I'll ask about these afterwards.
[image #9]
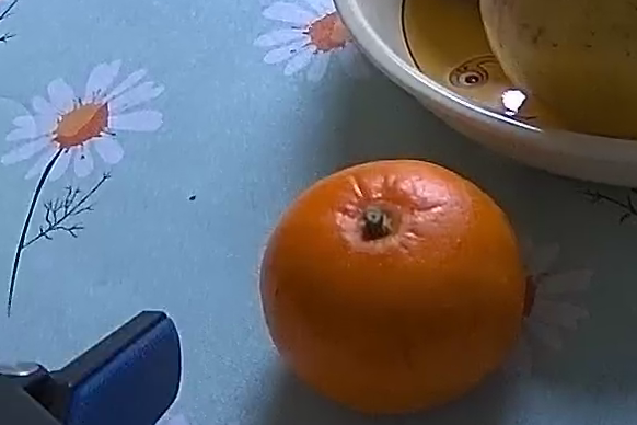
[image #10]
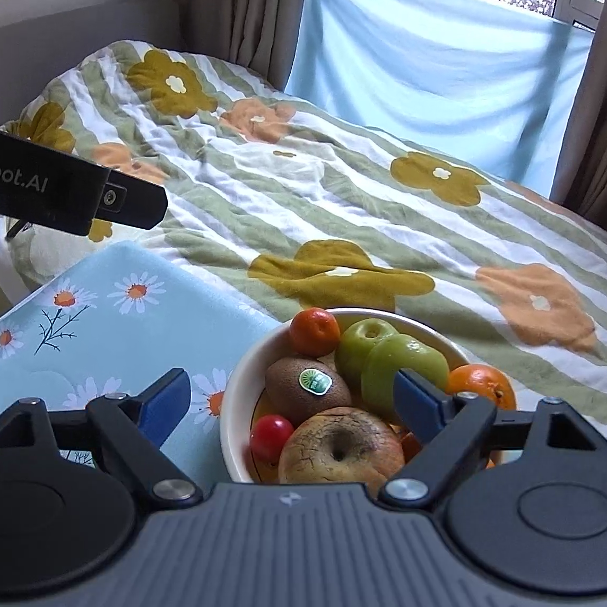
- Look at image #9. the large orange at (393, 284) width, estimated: 5.7 cm
